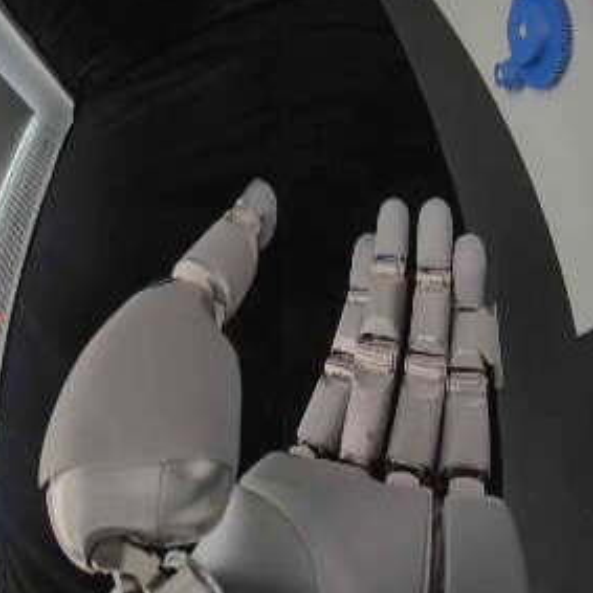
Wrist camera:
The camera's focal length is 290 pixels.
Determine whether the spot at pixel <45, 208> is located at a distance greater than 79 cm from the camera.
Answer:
yes
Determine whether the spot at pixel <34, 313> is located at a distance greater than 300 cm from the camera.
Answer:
no
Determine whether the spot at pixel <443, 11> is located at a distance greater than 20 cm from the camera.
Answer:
yes
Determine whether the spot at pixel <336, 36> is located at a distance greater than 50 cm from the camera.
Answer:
yes
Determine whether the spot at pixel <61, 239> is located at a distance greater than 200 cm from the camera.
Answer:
no
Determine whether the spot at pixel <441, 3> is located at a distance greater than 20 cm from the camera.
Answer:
yes
